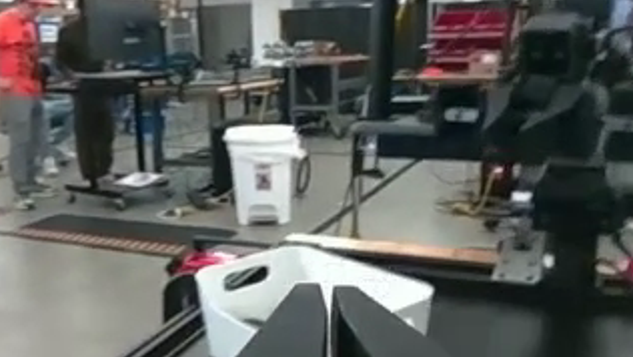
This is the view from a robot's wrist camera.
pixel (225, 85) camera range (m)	4.9
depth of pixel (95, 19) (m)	4.2
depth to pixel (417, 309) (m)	0.5
